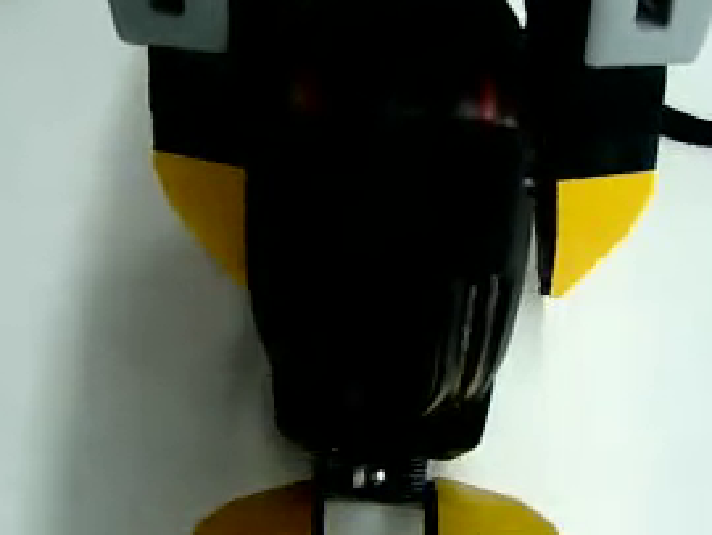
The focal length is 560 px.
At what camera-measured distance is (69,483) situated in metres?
0.135

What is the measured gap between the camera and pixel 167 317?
0.155 m

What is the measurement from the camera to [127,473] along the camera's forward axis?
136mm

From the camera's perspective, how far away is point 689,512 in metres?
0.118

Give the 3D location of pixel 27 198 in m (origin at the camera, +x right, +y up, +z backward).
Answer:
(-0.121, 0.023, -0.178)

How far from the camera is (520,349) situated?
0.142m

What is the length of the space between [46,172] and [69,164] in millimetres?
11

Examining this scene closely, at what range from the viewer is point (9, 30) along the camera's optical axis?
0.748ft

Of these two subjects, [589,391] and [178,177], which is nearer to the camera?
[178,177]

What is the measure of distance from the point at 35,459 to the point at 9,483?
0.013m

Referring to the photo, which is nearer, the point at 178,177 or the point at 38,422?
the point at 178,177

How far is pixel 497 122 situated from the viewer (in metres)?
0.073

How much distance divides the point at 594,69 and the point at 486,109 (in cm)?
2.2

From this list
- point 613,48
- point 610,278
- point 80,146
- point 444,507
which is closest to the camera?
point 613,48

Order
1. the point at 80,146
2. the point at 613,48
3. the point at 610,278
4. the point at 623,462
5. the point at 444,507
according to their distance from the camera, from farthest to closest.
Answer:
the point at 80,146 → the point at 610,278 → the point at 623,462 → the point at 444,507 → the point at 613,48

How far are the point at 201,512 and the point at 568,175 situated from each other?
0.386 feet

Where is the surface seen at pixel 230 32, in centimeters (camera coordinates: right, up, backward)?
(-1.9, 3.5, -7.7)

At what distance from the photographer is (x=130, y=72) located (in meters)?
0.200

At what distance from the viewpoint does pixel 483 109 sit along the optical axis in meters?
0.073

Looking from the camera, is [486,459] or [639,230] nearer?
[486,459]

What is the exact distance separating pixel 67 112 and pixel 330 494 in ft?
0.574

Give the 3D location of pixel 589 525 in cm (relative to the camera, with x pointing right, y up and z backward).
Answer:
(5.7, -6.6, -12.1)
